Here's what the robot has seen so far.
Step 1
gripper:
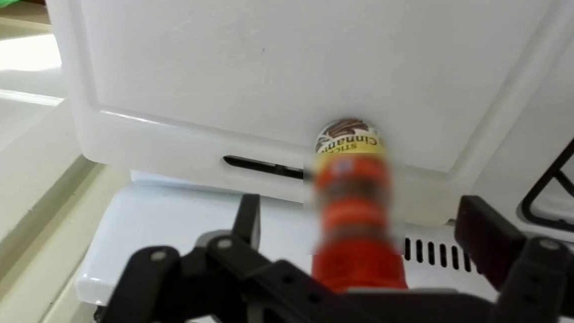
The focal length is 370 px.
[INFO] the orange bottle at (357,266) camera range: 15.2 cm.
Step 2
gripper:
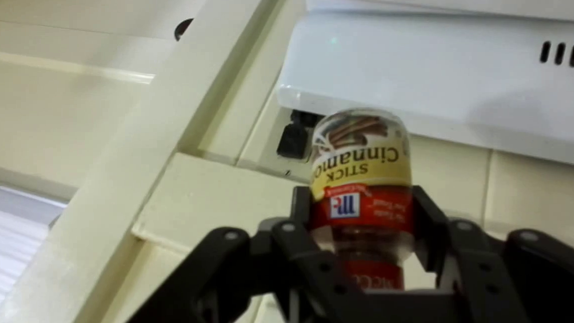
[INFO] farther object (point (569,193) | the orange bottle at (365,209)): Point (569,193).
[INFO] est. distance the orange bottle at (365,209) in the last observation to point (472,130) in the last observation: 24.1 cm.
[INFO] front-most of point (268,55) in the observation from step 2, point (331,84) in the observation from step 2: Point (331,84) in the observation from step 2.
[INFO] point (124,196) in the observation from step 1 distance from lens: 32.0 cm.
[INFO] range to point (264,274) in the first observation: 9.2 cm.
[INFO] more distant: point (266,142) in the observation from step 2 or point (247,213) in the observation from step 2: Point (266,142) in the observation from step 2.
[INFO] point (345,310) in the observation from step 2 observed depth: 7.7 cm.
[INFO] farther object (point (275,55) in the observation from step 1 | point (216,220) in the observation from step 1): Point (216,220) in the observation from step 1.
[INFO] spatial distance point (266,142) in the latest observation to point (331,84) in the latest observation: 10.4 cm.
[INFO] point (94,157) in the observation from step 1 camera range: 27.7 cm.
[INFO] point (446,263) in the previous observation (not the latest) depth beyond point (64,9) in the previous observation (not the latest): 10.1 cm.
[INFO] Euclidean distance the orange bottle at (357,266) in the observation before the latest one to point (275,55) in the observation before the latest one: 12.6 cm.
